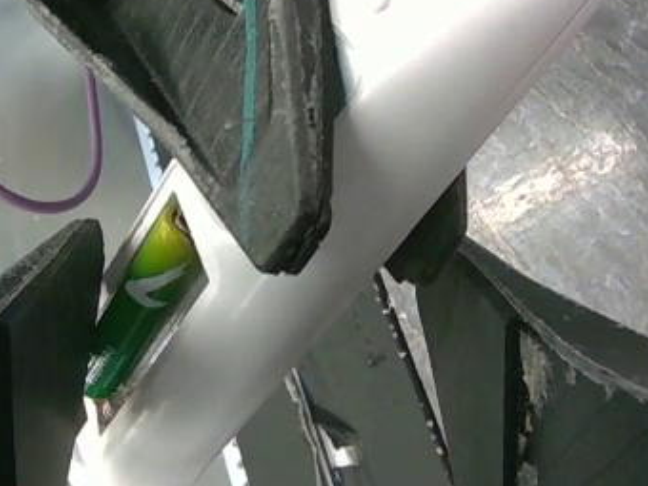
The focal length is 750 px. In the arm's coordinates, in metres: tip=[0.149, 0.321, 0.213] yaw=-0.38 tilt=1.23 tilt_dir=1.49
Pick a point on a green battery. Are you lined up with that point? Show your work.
Green battery: at (162, 271)
Where the gripper would land if lowered straight down: (256, 231)
Gap right in the image ≈ -0.002 m
Gap up in the image ≈ -0.009 m
Image right, in the arm's axes = (cos(yaw), sin(yaw)) = (cos(-0.38), sin(-0.38)) = (0.929, -0.371)
Image up, in the arm's axes = (-sin(yaw), cos(yaw)) = (0.371, 0.929)
Move = gap right * image right + gap up * image up = -0.002 * (0.929, -0.371) + (-0.009) * (0.371, 0.929) = (-0.005, -0.008) m
New position = tip + move = (0.149, 0.321) + (-0.005, -0.008) = (0.144, 0.313) m
Distance to move = sqrt((-0.005)^2 + (-0.008)^2) = 0.009 m
Lined up (within 0.02 m)? 0.009 < 0.02, so yes
